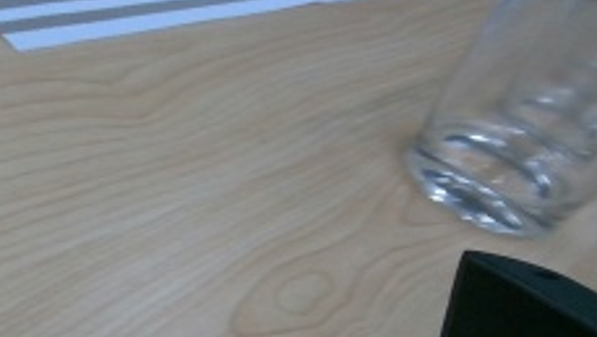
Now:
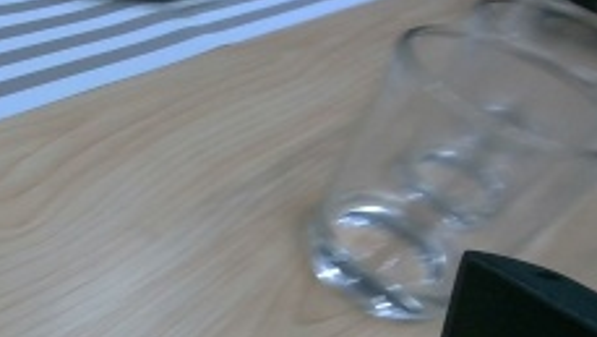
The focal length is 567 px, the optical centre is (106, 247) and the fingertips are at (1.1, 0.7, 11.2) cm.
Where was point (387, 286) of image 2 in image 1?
[489, 203]
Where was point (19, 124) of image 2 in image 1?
[133, 41]
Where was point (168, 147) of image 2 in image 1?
[270, 74]
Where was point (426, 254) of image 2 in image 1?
[530, 177]
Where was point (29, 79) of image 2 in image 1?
[140, 9]
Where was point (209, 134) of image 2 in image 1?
[309, 69]
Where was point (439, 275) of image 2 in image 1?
[544, 195]
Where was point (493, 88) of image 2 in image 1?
[593, 50]
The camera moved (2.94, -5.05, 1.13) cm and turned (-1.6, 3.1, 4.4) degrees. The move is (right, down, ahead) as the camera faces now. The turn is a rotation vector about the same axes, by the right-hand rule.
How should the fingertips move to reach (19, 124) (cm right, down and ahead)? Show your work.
Match in image 1: (133, 41)
Lens distortion: small
Without the rotation = (133, 41) rotated by (1.6, -3.1, -4.4) degrees = (86, 23)
Parallax in y = 23 - 124 = -101 px
Pixels from centre = 23 - 247 = -224 px
Depth = (focal length * move down - pixels from centre * move ahead) / parallax = (567 * (-5.05) - (-224) * 1.13) / (-101) = (-2863.35 - (-253.12)) / (-101) = -2610.23 / (-101) = 25.8 cm
Right of the camera = (x - centre x) * depth / focal length = (19 - 106) * 25.8 / 567 = -4.0 cm
Down from the camera = (y - centre y) * depth / focal length = (124 - 247) * 25.8 / 567 = -5.6 cm
Offset = (right, down, depth) - fingertips = (-4.0, -5.6, 25.8) - (1.1, 0.7, 11.2) = (-5.1, -6.3, 14.6) cm
Is that point where the fingertips would close? no
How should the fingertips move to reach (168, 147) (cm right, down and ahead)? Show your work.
Match in image 1: (270, 74)
Lens distortion: small
Without the rotation = (270, 74) rotated by (1.6, -3.1, -4.4) degrees = (224, 48)
Parallax in y = 48 - 147 = -99 px
Pixels from centre = 48 - 247 = -199 px
Depth = (focal length * move down - pixels from centre * move ahead) / parallax = (567 * (-5.05) - (-199) * 1.13) / (-99) = (-2863.35 - (-224.87)) / (-99) = -2638.48 / (-99) = 26.7 cm
Right of the camera = (x - centre x) * depth / focal length = (168 - 106) * 26.7 / 567 = 2.9 cm
Down from the camera = (y - centre y) * depth / focal length = (147 - 247) * 26.7 / 567 = -4.7 cm
Offset = (right, down, depth) - fingertips = (2.9, -4.7, 26.7) - (1.1, 0.7, 11.2) = (1.8, -5.4, 15.5) cm
Is that point where the fingertips would close? no
